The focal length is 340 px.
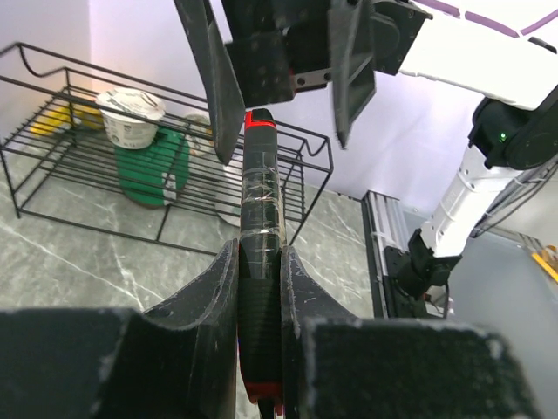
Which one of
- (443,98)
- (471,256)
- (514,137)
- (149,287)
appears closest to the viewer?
(514,137)

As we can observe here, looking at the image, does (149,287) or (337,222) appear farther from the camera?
(337,222)

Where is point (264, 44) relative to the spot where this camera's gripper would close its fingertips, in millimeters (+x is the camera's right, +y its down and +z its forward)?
(-3, -133, 86)

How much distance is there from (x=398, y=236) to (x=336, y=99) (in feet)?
2.26

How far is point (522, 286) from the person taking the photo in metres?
0.83

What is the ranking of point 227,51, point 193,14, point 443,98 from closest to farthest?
point 193,14 < point 227,51 < point 443,98

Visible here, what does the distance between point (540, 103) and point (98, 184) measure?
0.67 metres

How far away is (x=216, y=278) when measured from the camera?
0.10 meters

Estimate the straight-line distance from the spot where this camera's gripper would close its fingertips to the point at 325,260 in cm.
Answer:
54.8

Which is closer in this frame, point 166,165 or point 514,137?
point 514,137

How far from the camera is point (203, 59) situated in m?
0.21

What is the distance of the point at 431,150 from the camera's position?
2.661ft

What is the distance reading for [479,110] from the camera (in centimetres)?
44.5

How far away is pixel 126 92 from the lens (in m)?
0.51

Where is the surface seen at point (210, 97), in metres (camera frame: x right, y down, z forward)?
(-0.041, -0.070, 0.208)

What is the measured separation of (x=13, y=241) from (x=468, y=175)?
673 mm

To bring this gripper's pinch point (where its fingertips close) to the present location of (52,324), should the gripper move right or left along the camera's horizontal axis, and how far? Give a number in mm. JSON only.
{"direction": "left", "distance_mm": 16}

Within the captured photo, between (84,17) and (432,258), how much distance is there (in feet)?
2.61

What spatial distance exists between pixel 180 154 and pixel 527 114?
480 millimetres

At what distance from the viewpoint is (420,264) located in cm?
61.3

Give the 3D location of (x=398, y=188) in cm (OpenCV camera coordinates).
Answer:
(31.4, -6.2, 89.2)

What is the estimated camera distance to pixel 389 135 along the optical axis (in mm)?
792

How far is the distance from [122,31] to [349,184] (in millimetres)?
619

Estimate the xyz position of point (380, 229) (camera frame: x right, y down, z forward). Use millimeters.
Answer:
(243, 41, 808)

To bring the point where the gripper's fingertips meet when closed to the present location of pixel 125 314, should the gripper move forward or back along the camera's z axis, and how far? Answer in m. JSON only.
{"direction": "back", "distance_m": 0.116}

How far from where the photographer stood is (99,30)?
0.69 m

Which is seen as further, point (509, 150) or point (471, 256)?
point (471, 256)
